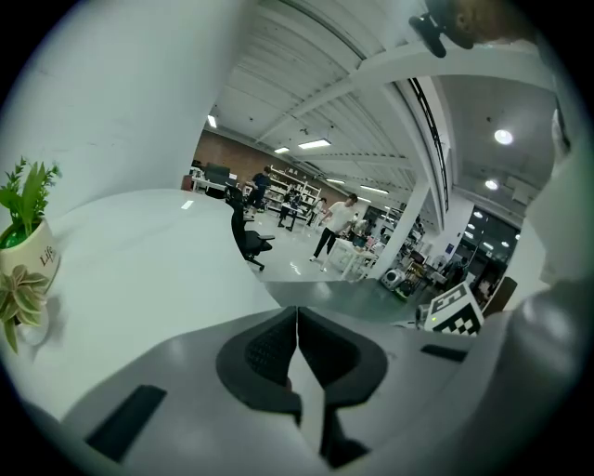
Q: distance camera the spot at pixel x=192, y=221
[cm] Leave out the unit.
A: 40
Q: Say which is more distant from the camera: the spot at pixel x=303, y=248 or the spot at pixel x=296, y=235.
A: spot at pixel x=296, y=235
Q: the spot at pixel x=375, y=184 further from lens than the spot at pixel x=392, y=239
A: yep
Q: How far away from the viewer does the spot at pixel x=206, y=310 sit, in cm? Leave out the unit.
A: 18
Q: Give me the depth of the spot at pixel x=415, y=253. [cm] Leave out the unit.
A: 282
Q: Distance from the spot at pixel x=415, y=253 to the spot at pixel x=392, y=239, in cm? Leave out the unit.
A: 97
